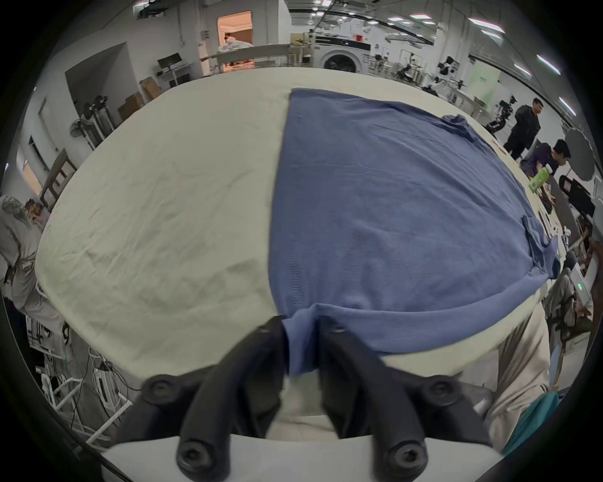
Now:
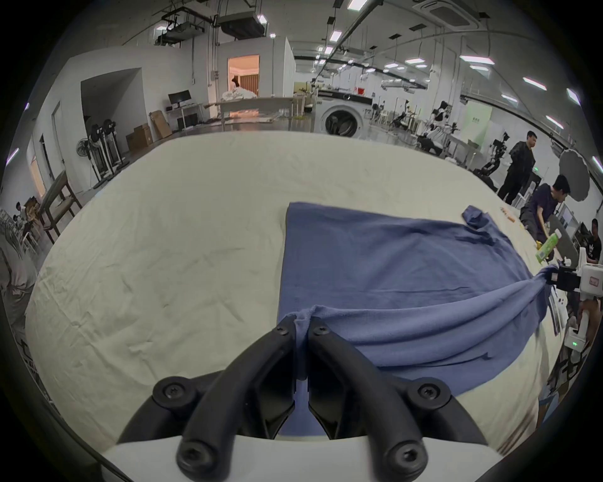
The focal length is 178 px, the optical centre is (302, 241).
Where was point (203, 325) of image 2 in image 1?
[230, 133]
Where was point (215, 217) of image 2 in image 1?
[235, 100]
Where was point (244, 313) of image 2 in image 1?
[261, 124]
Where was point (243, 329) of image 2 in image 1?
[260, 129]
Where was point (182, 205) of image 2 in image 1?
[206, 102]
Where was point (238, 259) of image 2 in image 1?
[256, 109]
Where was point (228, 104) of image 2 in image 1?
[224, 55]
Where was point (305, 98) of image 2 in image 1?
[302, 48]
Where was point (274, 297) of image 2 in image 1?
[283, 118]
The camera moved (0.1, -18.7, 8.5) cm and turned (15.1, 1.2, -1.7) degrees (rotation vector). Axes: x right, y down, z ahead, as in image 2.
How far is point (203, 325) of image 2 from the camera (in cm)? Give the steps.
Match in image 1: (230, 133)
Lens distortion: too large to triangulate
Depth ~ 15.7 cm
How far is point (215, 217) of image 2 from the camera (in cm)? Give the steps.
Match in image 1: (235, 100)
Lens distortion: too large to triangulate
Depth ~ 27.4 cm
